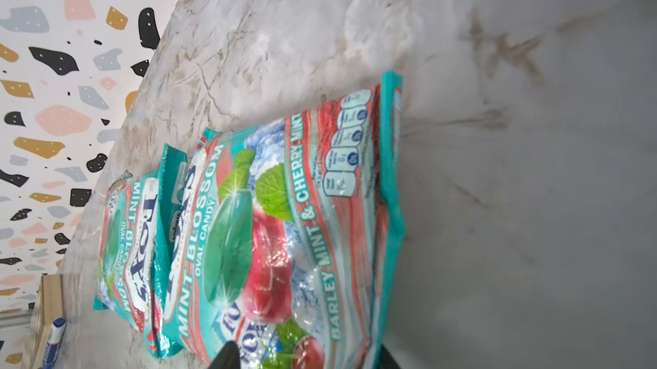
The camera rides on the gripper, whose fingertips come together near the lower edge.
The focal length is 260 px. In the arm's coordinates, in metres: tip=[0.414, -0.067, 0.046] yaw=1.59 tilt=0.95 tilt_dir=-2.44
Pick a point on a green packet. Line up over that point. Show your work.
Green packet: at (142, 200)
Where the gripper would land: (307, 350)
Gap right in the image ≈ -0.149 m
Gap up in the image ≈ 0.075 m
Image right, in the arm's axes = (cos(yaw), sin(yaw)) = (cos(1.59), sin(1.59)) = (-0.019, 1.000)
Image up, in the arm's axes = (-sin(yaw), cos(yaw)) = (-1.000, -0.019)
Move = gap right × image right + gap up × image up = -0.149 × (-0.019, 1.000) + 0.075 × (-1.000, -0.019) = (-0.072, -0.150) m
Target = tip + move = (0.414, -0.067) + (-0.072, -0.150) = (0.342, -0.217) m
Length of the move = √((-0.072)² + (-0.150)²) = 0.166 m
Lined up before the move (within 0.02 m)? 0.166 ≥ 0.02, so no
